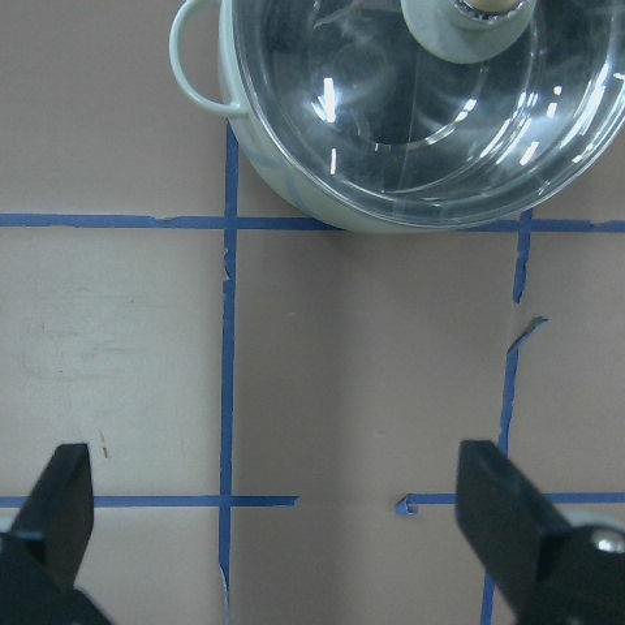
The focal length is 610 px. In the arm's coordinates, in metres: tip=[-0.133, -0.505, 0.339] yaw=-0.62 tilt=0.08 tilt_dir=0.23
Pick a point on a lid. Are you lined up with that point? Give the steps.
Lid: at (410, 136)
Where the gripper would land: (230, 299)
Error right in the image ≈ 0.128 m
Error up in the image ≈ 0.120 m
Image right, in the arm's axes = (cos(yaw), sin(yaw)) = (cos(-0.62), sin(-0.62)) = (0.814, -0.581)
Image up, in the arm's axes = (-sin(yaw), cos(yaw)) = (0.581, 0.814)
Move = error right * image right + error up * image up = 0.128 * (0.814, -0.581) + 0.120 * (0.581, 0.814) = (0.174, 0.023) m
Target = tip + move = (-0.133, -0.505) + (0.174, 0.023) = (0.041, -0.482) m
Length of the move = sqrt(0.174^2 + 0.023^2) = 0.176 m
Lined up (within 0.02 m)? 0.176 >= 0.02, so no
